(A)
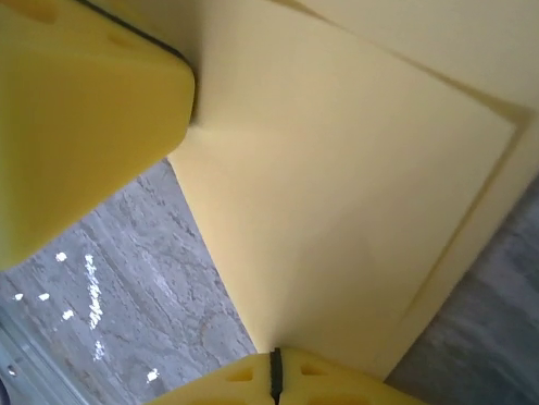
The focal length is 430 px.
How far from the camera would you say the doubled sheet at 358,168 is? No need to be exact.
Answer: about 62 millimeters
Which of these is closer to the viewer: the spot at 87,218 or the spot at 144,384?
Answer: the spot at 87,218
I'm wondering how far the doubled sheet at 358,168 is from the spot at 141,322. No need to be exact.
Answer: about 103 millimeters
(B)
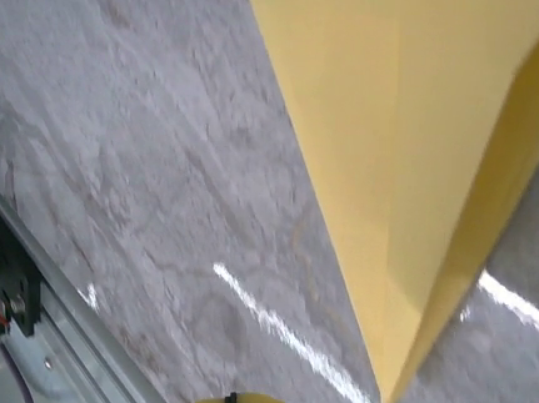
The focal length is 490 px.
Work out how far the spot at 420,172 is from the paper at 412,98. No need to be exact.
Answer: about 17 millimeters
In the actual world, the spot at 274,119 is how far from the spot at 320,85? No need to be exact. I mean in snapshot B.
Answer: about 21 millimeters
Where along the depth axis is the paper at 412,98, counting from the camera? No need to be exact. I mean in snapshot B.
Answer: about 118 millimeters
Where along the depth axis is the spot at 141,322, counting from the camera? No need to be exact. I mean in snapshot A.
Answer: about 137 millimeters
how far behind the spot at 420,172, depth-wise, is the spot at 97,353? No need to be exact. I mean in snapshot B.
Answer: about 172 millimeters
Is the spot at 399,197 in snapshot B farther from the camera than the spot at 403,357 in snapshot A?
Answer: yes
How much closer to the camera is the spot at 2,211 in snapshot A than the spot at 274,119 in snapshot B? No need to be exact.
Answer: 98 millimeters
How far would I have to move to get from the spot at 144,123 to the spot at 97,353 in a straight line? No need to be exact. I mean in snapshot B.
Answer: about 165 millimeters
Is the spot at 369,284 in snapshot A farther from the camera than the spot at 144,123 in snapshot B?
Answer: no
